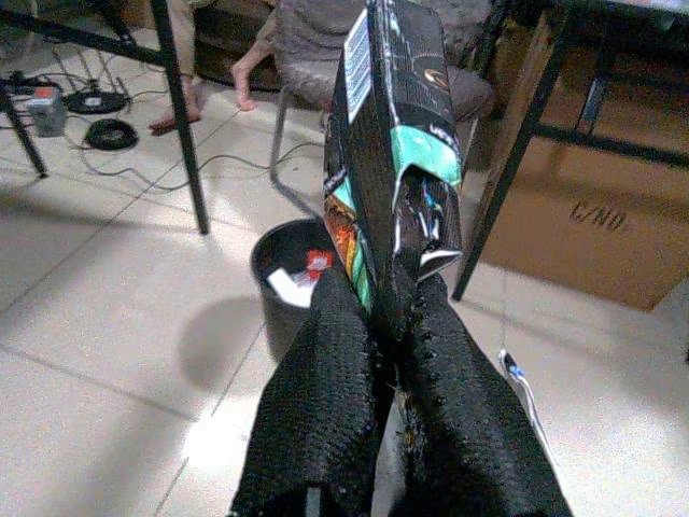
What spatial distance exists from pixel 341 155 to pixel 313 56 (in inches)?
42.85

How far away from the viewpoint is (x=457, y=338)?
0.223 feet

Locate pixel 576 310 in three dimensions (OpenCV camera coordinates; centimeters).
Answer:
(57.1, 14.2, 108.1)

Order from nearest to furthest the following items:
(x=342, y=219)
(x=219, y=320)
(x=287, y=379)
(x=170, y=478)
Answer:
(x=287, y=379)
(x=342, y=219)
(x=170, y=478)
(x=219, y=320)

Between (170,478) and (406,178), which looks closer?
(406,178)

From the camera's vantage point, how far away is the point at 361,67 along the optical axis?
0.318 feet

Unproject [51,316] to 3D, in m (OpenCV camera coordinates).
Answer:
(-0.637, 0.136, 0.944)

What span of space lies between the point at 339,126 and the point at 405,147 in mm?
30

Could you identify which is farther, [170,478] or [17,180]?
[17,180]

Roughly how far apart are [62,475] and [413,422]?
2.945 ft

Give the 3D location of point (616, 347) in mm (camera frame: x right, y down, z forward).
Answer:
(624, 217, 1008)

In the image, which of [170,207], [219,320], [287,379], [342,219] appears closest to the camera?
[287,379]

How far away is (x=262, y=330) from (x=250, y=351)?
58 mm

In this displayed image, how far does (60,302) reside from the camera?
969 mm

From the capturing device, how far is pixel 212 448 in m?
0.787

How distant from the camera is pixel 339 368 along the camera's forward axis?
0.061 metres

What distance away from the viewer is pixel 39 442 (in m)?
0.769

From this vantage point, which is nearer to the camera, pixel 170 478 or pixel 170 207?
pixel 170 478

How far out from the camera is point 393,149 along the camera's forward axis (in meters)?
0.076

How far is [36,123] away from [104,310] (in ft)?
2.650

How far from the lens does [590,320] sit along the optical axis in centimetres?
106.1

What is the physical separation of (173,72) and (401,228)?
939 mm

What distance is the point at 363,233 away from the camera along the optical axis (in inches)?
3.12
